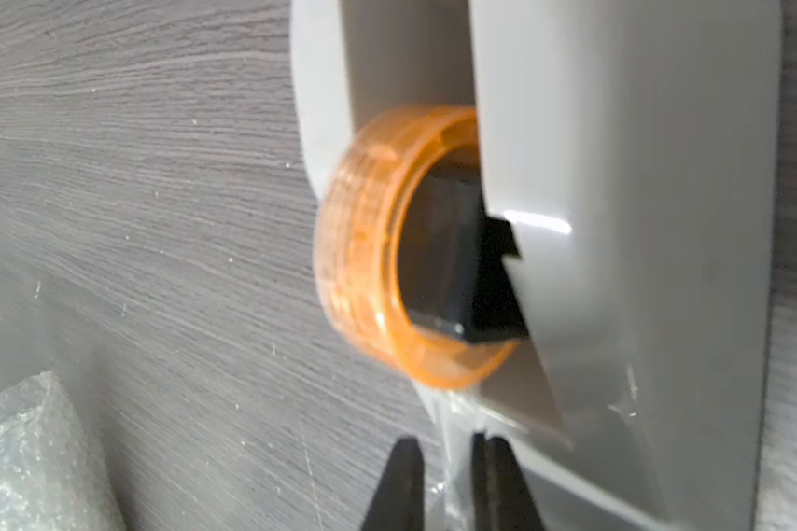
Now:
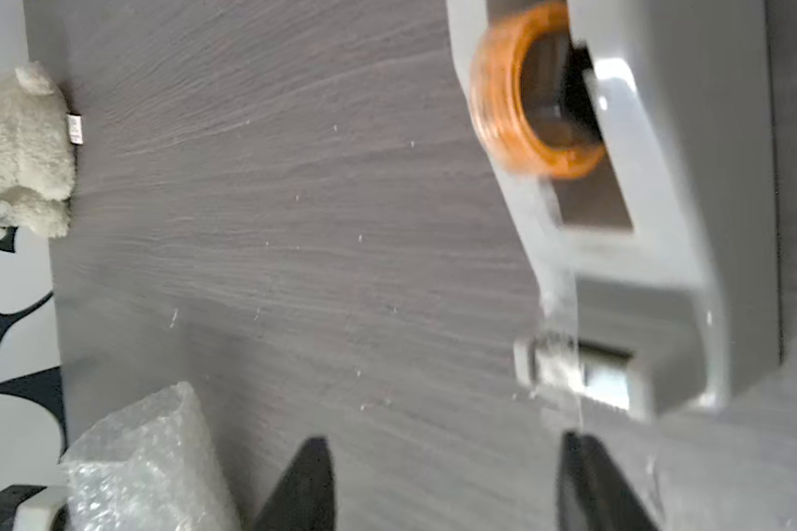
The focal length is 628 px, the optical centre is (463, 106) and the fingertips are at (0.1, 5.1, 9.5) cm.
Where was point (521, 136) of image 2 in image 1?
[392, 329]
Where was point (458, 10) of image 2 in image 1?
[309, 86]
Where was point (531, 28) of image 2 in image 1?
[420, 158]
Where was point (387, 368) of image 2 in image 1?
[268, 411]
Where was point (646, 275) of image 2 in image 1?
[584, 488]
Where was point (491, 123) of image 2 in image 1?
[351, 291]
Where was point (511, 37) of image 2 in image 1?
[389, 167]
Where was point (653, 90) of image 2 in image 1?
[613, 303]
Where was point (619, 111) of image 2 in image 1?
[556, 305]
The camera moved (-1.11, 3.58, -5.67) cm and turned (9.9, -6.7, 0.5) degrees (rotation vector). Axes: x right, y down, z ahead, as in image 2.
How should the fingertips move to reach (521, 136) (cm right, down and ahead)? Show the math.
Match in image 1: (392, 329)
Lens distortion: small
With the camera's turn undone = (392, 329) rotated by (-9.9, 6.7, -0.5) degrees = (466, 459)
Shift in y = 459 − 136 = 323 px
Pixels from centre = 459 − 106 = 353 px
Depth = (focal length × move down − pixels from centre × move ahead) / shift = (628 × 3.58 − 353 × (-5.67)) / 323 = (2248.24 − (-2001.51)) / 323 = 4249.75 / 323 = 13.2 cm
Right of the camera = (x − centre x) × depth / focal length = (521 − 463) × 13.2 / 628 = 1.2 cm
Down from the camera = (y − centre y) × depth / focal length = (136 − 106) × 13.2 / 628 = 0.6 cm
Offset = (right, down, depth) − fingertips = (1.2, 0.6, 13.2) − (0.1, 5.1, 9.5) = (1.1, -4.5, 3.7) cm
Would closing now pinch that exact spot? no
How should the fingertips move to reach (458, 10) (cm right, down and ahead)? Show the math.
Match in image 1: (309, 86)
Lens distortion: small
With the camera's turn undone = (309, 86) rotated by (-9.9, 6.7, -0.5) degrees = (384, 196)
Shift in y = 196 − 10 = 186 px
Pixels from centre = 196 − 106 = 90 px
Depth = (focal length × move down − pixels from centre × move ahead) / shift = (628 × 3.58 − 90 × (-5.67)) / 186 = (2248.24 − (-510.3)) / 186 = 2758.54 / 186 = 14.8 cm
Right of the camera ≈ -0.1 cm
Down from the camera ≈ -2.1 cm
Offset = (right, down, depth) − fingertips = (-0.1, -2.1, 14.8) − (0.1, 5.1, 9.5) = (-0.2, -7.2, 5.3) cm
Would closing now pinch that exact spot? no
